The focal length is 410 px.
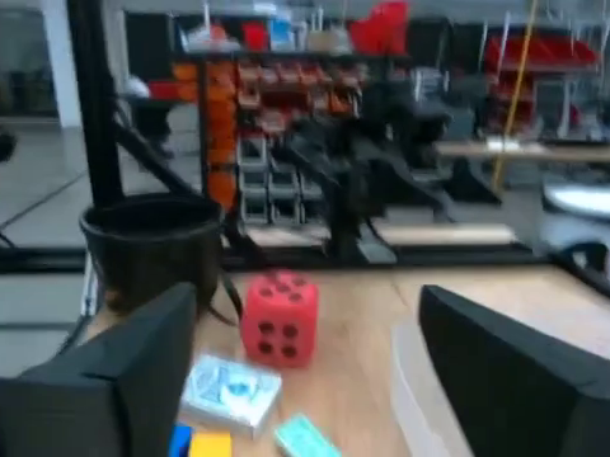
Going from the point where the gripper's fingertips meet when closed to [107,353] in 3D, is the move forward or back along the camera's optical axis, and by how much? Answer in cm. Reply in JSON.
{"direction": "back", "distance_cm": 4.5}

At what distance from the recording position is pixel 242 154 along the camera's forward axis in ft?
7.906

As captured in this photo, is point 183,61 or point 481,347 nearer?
point 481,347

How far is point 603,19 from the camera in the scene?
4741mm

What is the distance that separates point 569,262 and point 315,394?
52.8 centimetres

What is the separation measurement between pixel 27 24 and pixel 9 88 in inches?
27.62

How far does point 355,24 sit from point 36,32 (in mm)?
3730

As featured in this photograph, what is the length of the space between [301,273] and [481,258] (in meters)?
0.305

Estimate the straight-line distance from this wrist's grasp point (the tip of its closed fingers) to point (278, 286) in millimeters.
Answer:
346

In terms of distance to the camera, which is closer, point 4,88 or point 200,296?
point 200,296

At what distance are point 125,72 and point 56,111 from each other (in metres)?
0.914

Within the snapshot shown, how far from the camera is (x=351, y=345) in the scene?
1.600 ft

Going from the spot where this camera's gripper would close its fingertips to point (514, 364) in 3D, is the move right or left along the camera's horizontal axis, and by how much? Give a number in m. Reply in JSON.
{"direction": "right", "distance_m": 0.035}

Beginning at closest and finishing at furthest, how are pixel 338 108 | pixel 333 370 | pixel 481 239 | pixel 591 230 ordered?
1. pixel 333 370
2. pixel 481 239
3. pixel 591 230
4. pixel 338 108

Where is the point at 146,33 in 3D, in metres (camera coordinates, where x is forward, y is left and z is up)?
(4.240, 1.697, 2.089)

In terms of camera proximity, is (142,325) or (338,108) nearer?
(142,325)

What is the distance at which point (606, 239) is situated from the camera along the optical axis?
6.509 ft

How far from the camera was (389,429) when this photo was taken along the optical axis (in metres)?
0.377

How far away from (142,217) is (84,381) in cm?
53.9

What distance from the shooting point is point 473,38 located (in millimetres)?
4850

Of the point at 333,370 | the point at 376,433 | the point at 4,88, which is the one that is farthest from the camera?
the point at 4,88

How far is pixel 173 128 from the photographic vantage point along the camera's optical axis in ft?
8.848

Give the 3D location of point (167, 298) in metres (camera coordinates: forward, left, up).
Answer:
(0.093, 0.032, -0.016)

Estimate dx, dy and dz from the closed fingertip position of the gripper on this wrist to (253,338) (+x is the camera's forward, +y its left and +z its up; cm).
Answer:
(32.2, 5.7, -9.8)

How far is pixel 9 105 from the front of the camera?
4.254 metres

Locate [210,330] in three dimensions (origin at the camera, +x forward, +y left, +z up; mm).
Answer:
(496, 118, -126)

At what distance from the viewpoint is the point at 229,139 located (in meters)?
2.558
